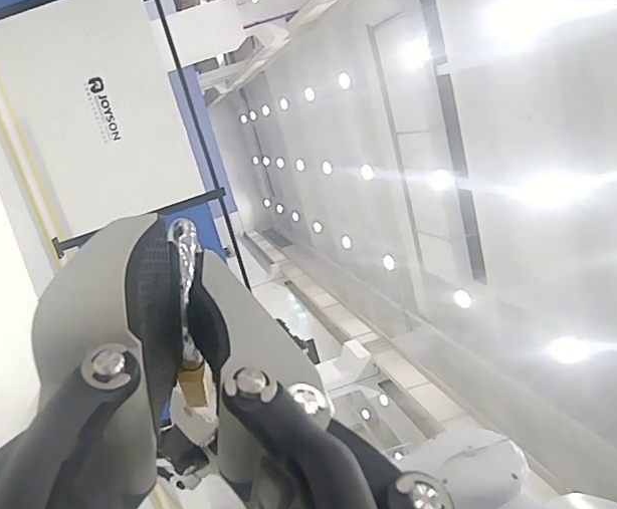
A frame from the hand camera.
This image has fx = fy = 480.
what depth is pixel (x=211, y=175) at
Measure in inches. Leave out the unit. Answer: 125.3
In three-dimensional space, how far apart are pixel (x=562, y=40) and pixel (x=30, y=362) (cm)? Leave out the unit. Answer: 531.7
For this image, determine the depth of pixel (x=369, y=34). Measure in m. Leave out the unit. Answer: 6.852
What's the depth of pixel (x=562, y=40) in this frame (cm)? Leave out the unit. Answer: 475.3
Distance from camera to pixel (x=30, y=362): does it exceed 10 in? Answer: Yep
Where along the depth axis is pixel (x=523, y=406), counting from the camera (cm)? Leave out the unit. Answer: 627.5
